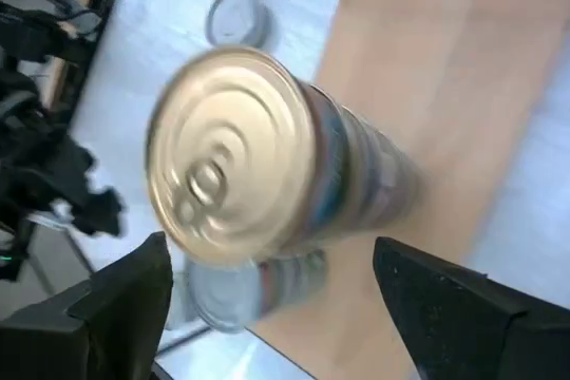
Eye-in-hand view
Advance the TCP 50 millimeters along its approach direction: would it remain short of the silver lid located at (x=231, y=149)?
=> nope
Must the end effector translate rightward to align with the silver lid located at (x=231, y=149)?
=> nope
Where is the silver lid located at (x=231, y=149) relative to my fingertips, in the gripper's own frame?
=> 15 millimeters to the left, 24 millimeters up and 35 millimeters forward
